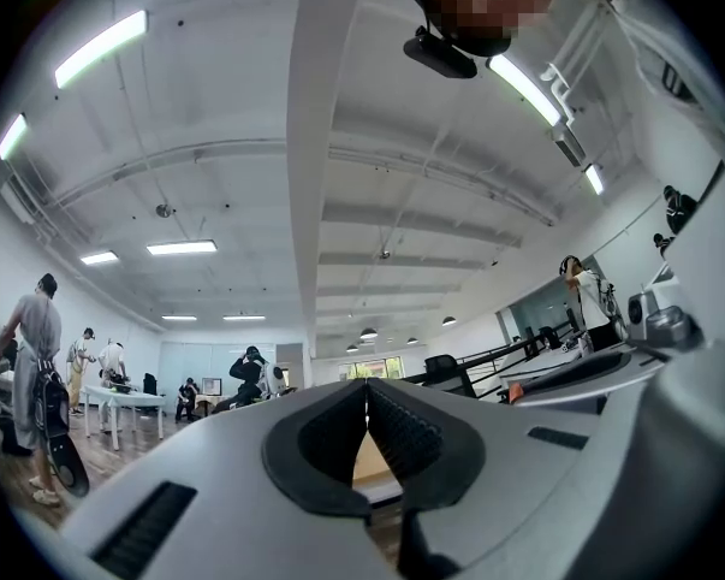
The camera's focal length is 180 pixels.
**Looking at this photo, would you say point (226, 271) is nearer to the camera than point (432, 357)? True or false?**
false

**ok so point (249, 182) and point (343, 338), which one is further away from the camera in this shot
Tell me briefly.**
My answer is point (343, 338).

**depth of point (218, 155)
Tell me briefly.**
1.53 m.

**Distance of point (414, 187) from the lens? Tell me briefly.**
The depth is 2.55 m.

**Tell me the distance from the viewpoint to point (283, 147). Tell me briefly.**
That's 1.68 m.

